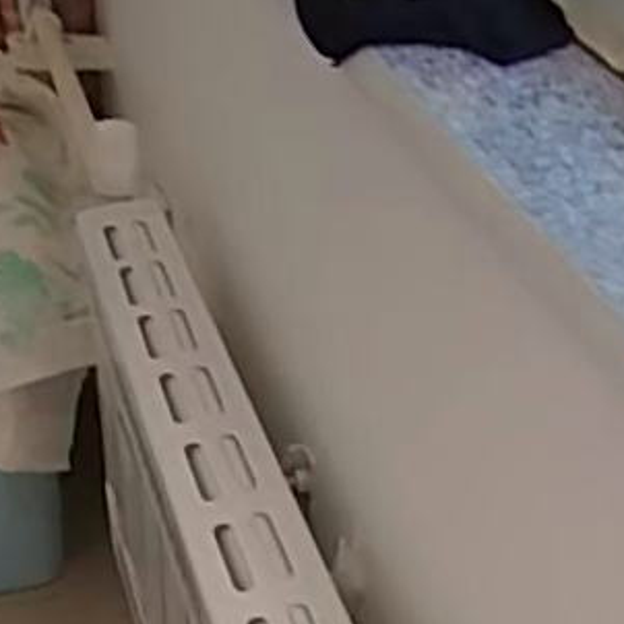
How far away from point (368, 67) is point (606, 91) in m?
0.100

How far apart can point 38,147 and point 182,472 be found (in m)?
0.596

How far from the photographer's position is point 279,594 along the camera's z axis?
551 millimetres

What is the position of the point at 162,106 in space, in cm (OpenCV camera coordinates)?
(-12.5, -17.2, 102.3)

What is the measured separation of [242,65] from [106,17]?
1.381 ft

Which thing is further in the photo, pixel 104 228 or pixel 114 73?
pixel 114 73

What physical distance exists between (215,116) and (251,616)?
42.9 cm

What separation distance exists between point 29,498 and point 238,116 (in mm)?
420

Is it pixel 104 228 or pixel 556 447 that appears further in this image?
pixel 104 228

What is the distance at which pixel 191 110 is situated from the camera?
3.029 feet

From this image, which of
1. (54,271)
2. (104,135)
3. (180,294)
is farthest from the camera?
(54,271)

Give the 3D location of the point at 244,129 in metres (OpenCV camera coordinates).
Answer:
(-0.043, -0.120, 0.795)

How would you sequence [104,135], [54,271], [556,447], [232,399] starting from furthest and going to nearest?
[54,271] > [104,135] > [232,399] > [556,447]

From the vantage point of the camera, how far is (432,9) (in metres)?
0.526

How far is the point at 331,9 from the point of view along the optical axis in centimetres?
53.9

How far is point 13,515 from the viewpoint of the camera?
1.053 m

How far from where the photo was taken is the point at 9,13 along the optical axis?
1.164 m

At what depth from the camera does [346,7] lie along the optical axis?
53.0cm

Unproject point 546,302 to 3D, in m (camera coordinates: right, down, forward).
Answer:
(0.085, -0.004, 0.420)

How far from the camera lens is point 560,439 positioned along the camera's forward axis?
498 mm

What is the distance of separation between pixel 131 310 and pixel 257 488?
0.585 ft

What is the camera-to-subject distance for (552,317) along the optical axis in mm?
426
